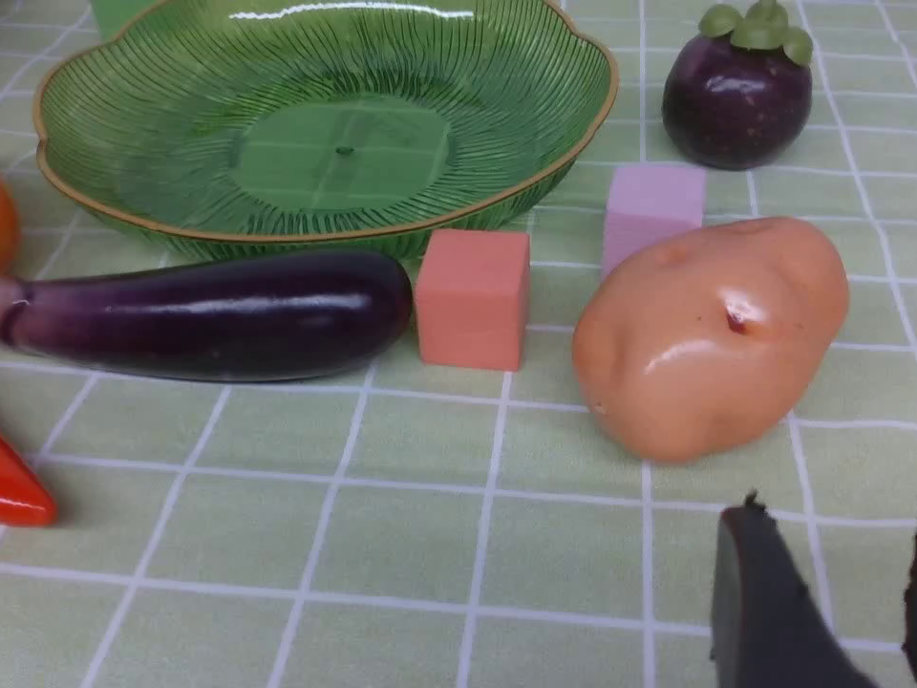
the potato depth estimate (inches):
9.0
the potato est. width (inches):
3.3
